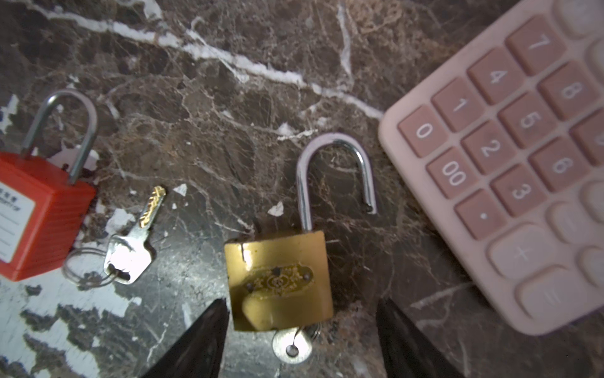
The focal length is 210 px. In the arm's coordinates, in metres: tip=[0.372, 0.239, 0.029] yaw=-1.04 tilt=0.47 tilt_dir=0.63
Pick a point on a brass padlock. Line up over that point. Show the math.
Brass padlock: at (280, 289)
Going straight down, the gripper lands at: (298, 310)
Error right in the image: about -0.008 m
Error up in the image: about 0.010 m
Image right, in the arm's axes = (cos(yaw), sin(yaw)) = (cos(-1.04), sin(-1.04)) = (0.506, -0.862)
Image up, in the arm's axes = (-sin(yaw), cos(yaw)) = (0.862, 0.506)
Move = error right * image right + error up * image up = -0.008 * (0.506, -0.862) + 0.010 * (0.862, 0.506) = (0.005, 0.012) m
Target = tip + move = (0.372, 0.239) + (0.005, 0.012) = (0.377, 0.251) m
Distance to move = sqrt(0.005^2 + 0.012^2) = 0.013 m
Lined up to begin with (within 0.02 m)? 0.013 < 0.02, so yes
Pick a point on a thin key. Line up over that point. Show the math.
Thin key: at (129, 259)
Going straight down, the gripper lands at: (298, 310)
Error right in the image: about -0.091 m
Error up in the image: about 0.016 m
Image right, in the arm's axes = (cos(yaw), sin(yaw)) = (cos(-1.04), sin(-1.04)) = (0.506, -0.862)
Image up, in the arm's axes = (-sin(yaw), cos(yaw)) = (0.862, 0.506)
Move = error right * image right + error up * image up = -0.091 * (0.506, -0.862) + 0.016 * (0.862, 0.506) = (-0.032, 0.087) m
Target = tip + move = (0.372, 0.239) + (-0.032, 0.087) = (0.340, 0.326) m
Distance to move = sqrt((-0.032)^2 + 0.087^2) = 0.093 m
Lined up to begin with (within 0.02 m)? 0.093 >= 0.02, so no
